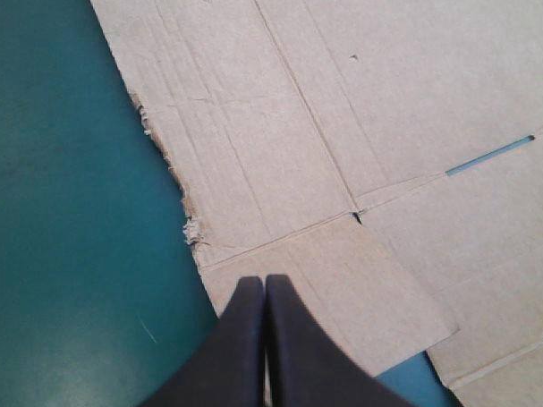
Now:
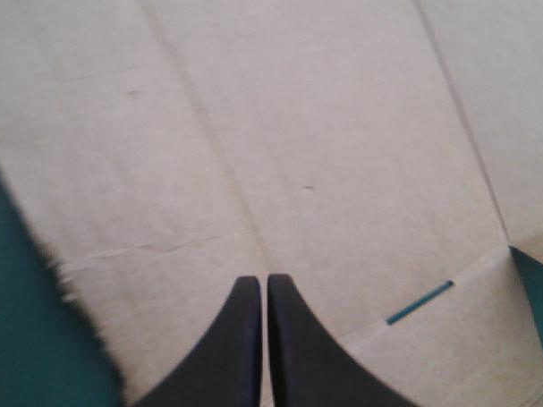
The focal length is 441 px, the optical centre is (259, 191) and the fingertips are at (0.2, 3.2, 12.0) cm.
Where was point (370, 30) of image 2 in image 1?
out of view
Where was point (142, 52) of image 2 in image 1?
out of view
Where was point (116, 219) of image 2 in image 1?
[183, 80]
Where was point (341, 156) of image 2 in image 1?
[386, 27]
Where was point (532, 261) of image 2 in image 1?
out of view
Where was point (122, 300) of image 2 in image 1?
[184, 135]
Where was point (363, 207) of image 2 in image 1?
[412, 69]
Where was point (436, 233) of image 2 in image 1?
[507, 88]
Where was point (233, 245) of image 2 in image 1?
[278, 102]
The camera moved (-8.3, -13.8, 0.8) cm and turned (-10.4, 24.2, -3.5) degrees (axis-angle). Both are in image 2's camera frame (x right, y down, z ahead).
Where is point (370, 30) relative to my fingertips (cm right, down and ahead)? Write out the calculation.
In image 1: out of view, so can't triangulate
Estimated depth ≈ 28.6 cm
Right of the camera = (x - centre x) · depth / focal length = (370 - 259) · 28.6 / 441 = 7.2 cm
Down from the camera = (y - centre y) · depth / focal length = (30 - 191) · 28.6 / 441 = -10.4 cm
Offset = (right, down, depth) - fingertips = (7.2, -10.4, 28.6) - (0.2, 3.2, 12.0) = (7.0, -13.6, 16.6) cm
Between the fingers? no
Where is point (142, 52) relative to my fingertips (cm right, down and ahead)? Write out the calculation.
In image 1: out of view, so can't triangulate
Estimated depth ≈ 22.8 cm
Right of the camera = (x - centre x) · depth / focal length = (142 - 259) · 22.8 / 441 = -6.0 cm
Down from the camera = (y - centre y) · depth / focal length = (52 - 191) · 22.8 / 441 = -7.2 cm
Offset = (right, down, depth) - fingertips = (-6.0, -7.2, 22.8) - (0.2, 3.2, 12.0) = (-6.2, -10.4, 10.8) cm
Between the fingers? no
